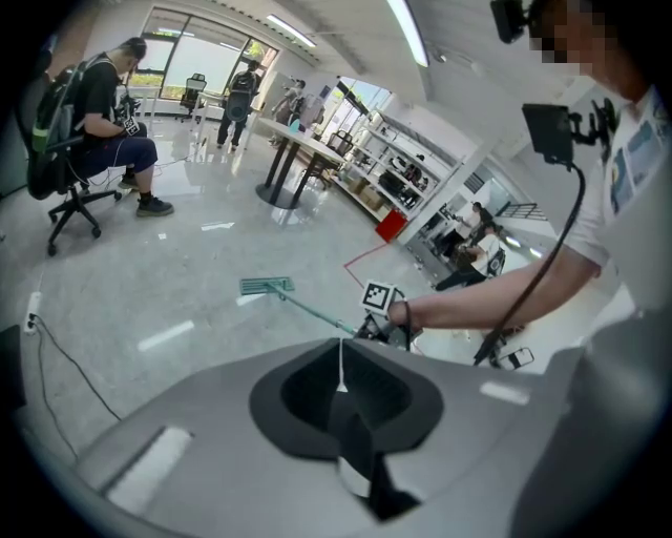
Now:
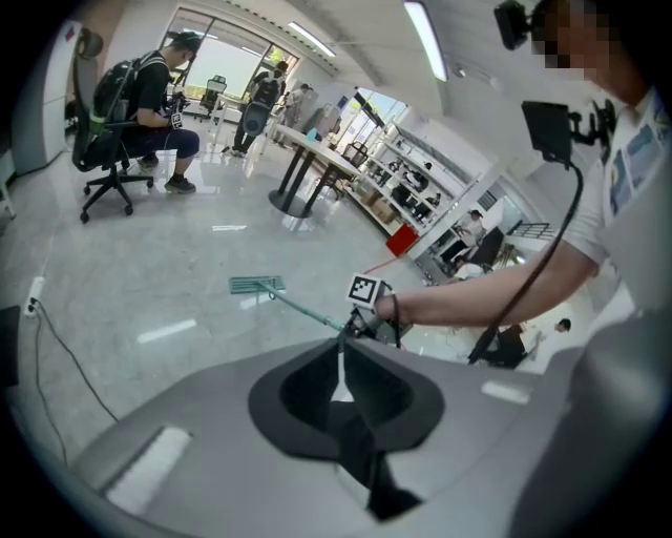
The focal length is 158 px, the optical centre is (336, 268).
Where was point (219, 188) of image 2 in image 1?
[205, 187]
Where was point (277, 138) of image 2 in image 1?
[261, 131]
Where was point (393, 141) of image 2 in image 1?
[377, 128]
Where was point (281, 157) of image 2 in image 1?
[266, 150]
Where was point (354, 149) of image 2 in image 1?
[339, 138]
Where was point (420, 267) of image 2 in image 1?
[411, 251]
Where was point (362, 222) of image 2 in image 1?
[351, 210]
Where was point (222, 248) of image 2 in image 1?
[214, 244]
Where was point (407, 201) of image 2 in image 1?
[395, 187]
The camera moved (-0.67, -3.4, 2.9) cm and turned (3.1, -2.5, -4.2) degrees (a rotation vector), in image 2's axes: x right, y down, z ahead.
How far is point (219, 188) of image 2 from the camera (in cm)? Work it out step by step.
Same point in image 1: (205, 187)
Lens distortion: too large to triangulate
Depth by eye ≈ 120.0 cm
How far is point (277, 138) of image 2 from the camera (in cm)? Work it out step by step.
Same point in image 1: (261, 131)
Lens distortion: too large to triangulate
Depth by eye ≈ 333.8 cm
